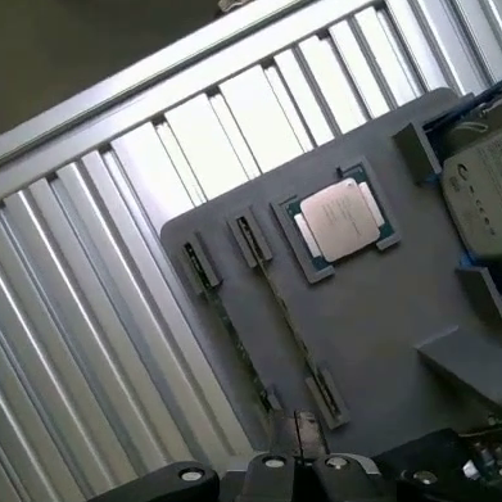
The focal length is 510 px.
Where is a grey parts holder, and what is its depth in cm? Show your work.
Location: (362, 313)
Edges: (215, 371), (462, 254)
Apparent span = √((462 - 215)² + (371 - 254)²) = 273 px
True span ≈ 17.8 cm
Distance = focal length · true span / apparent span = 510 · 17.8 / 273 = 33.3 cm
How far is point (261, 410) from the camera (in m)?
0.335
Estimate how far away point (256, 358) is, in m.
0.329
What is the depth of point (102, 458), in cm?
34.4
